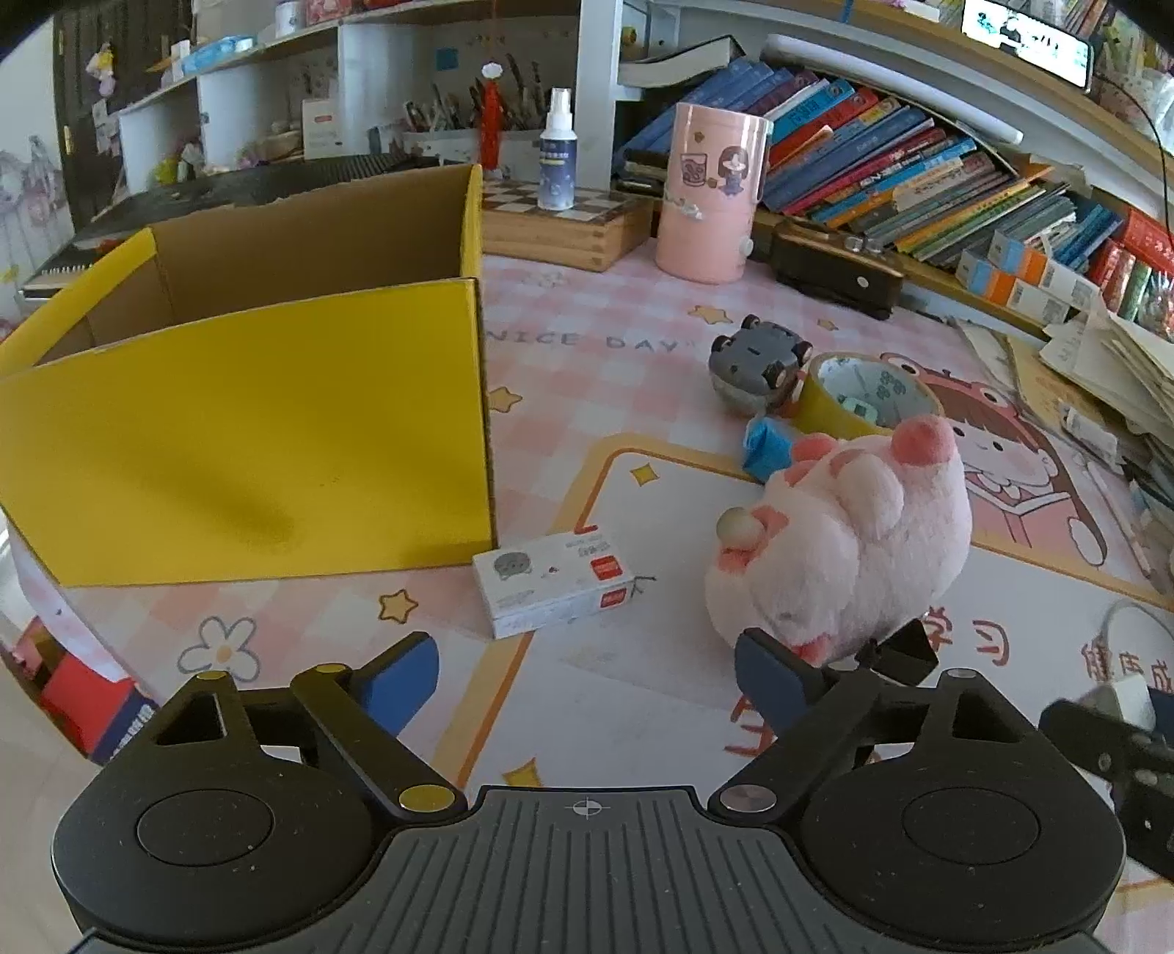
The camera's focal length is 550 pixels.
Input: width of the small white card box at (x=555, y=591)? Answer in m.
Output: 0.035 m
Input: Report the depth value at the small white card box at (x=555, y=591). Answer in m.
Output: 0.195 m
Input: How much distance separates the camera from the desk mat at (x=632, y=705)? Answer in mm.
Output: 180 mm
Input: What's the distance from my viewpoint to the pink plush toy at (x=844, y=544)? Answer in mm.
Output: 159 mm
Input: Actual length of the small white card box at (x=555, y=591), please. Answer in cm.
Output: 5.4 cm
